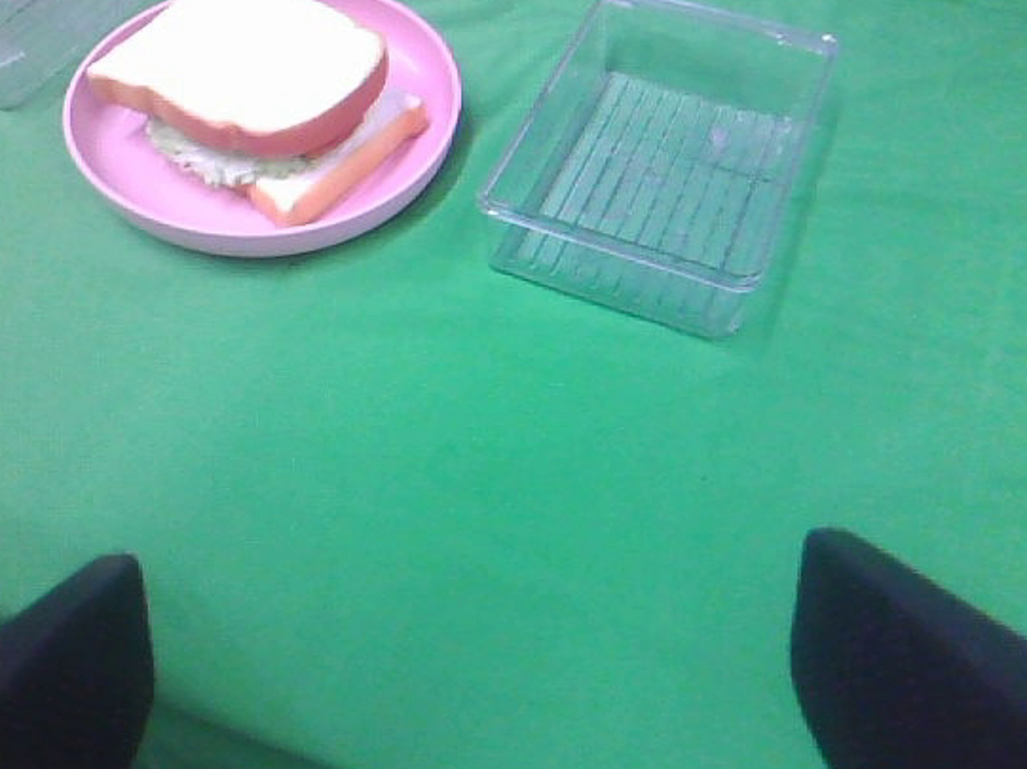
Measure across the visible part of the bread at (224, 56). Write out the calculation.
True size ≈ 12.7 cm
Edges: (149, 23), (361, 117)
Apparent size = sqrt((361 - 149)^2 + (117 - 23)^2) = 232 px
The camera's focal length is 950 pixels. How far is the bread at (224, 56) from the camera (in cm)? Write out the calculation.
Distance = focal length * true size / apparent size = 950 * 12.7 / 232 = 52.0 cm
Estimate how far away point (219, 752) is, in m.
0.347
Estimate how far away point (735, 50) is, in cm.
53.7
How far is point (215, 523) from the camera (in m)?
0.386
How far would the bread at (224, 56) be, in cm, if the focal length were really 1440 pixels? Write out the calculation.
Distance = focal length * true size / apparent size = 1440 * 12.7 / 232 = 78.8 cm
